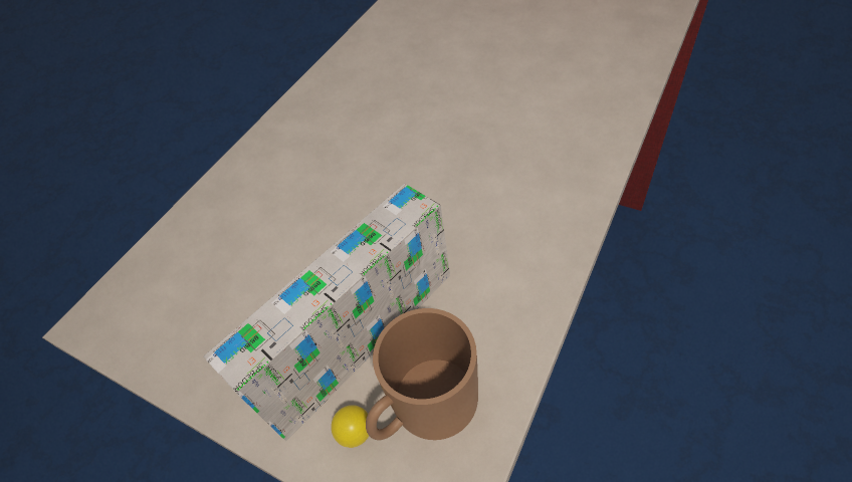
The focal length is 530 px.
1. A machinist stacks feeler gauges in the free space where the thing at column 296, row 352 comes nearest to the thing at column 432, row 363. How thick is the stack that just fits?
4 cm
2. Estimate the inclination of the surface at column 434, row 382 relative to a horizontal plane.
0°
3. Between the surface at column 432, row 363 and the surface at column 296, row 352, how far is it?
16 cm
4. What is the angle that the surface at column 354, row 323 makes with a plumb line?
0°
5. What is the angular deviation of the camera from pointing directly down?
38°
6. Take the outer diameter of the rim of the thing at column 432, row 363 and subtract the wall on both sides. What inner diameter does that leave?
8 cm
